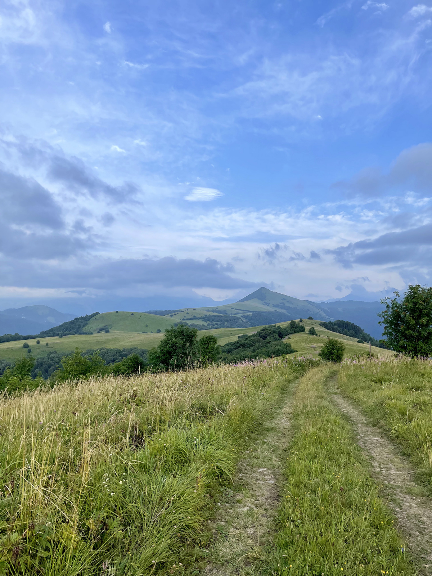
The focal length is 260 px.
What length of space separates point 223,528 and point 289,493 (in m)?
1.36

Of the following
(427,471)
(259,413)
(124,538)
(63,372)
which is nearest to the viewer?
(124,538)

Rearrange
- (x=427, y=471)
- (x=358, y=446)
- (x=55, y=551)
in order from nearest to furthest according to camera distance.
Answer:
(x=55, y=551)
(x=427, y=471)
(x=358, y=446)

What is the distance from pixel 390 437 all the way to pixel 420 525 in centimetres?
392

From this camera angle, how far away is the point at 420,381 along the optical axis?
1247 cm

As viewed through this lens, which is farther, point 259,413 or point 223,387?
point 223,387

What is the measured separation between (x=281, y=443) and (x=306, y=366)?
694 inches

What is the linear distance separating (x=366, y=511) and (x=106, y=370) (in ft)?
203

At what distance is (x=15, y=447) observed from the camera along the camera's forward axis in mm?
4676

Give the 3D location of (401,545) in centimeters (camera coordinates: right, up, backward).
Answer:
(261, -362, -371)

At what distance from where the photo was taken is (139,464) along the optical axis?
4.91 m

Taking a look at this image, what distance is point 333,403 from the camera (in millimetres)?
11750

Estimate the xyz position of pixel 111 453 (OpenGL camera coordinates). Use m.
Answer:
(-1.94, -3.06, -4.88)

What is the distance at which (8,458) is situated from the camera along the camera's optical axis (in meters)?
4.32

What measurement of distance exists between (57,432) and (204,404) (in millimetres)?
4689

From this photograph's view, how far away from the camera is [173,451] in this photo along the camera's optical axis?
17.6 feet

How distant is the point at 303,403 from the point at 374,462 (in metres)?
4.40

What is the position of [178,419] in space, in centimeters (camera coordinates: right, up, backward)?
(-101, -351, -702)

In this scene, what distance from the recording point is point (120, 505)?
3.87m

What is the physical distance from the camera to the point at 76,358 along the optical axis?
46.9 m

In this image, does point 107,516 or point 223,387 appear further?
point 223,387

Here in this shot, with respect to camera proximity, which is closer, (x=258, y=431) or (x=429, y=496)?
(x=429, y=496)

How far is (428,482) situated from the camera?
17.6 ft
